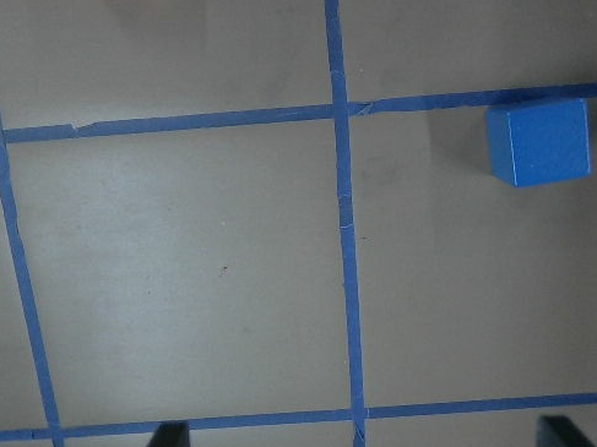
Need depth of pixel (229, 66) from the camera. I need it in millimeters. 393 mm.
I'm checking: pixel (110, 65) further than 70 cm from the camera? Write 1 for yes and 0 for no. 0
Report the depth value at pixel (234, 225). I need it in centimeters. 41.9 cm.
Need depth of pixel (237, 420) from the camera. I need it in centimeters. 45.6 cm.
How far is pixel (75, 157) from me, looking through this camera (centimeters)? 41.2 cm.
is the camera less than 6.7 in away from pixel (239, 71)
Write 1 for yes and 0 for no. 0
